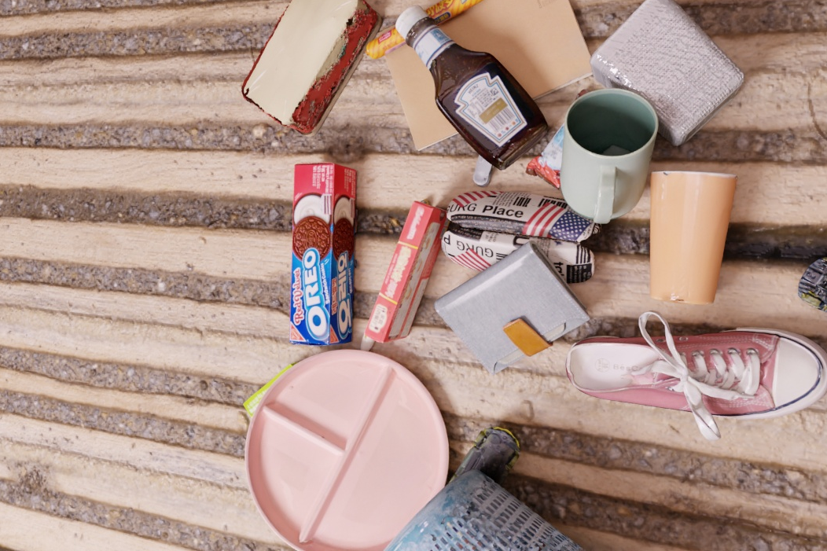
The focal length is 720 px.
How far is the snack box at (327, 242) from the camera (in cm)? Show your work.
Endpoints: (325, 162), (321, 345)
True size ≈ 21.0 cm
Apparent size = √((325 − 321)² + (345 − 162)²) = 183 px
Depth = focal length × true size ÷ apparent size = 720 × 21.0 ÷ 183 = 82.6 cm
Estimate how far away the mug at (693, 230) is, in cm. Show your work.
Endpoints: (693, 171), (692, 304)
True size ≈ 12.7 cm
Apparent size = √((693 − 692)² + (304 − 171)²) = 133 px
Depth = focal length × true size ÷ apparent size = 720 × 12.7 ÷ 133 = 68.8 cm
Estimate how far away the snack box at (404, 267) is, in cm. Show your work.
Endpoints: (422, 202), (367, 350)
True size ≈ 17.1 cm
Apparent size = √((422 − 367)² + (350 − 202)²) = 158 px
Depth = focal length × true size ÷ apparent size = 720 × 17.1 ÷ 158 = 77.9 cm
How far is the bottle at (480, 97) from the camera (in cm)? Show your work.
Endpoints: (403, 11), (526, 150)
True size ≈ 19.6 cm
Apparent size = √((526 − 403)² + (150 − 11)²) = 186 px
Depth = focal length × true size ÷ apparent size = 720 × 19.6 ÷ 186 = 75.9 cm
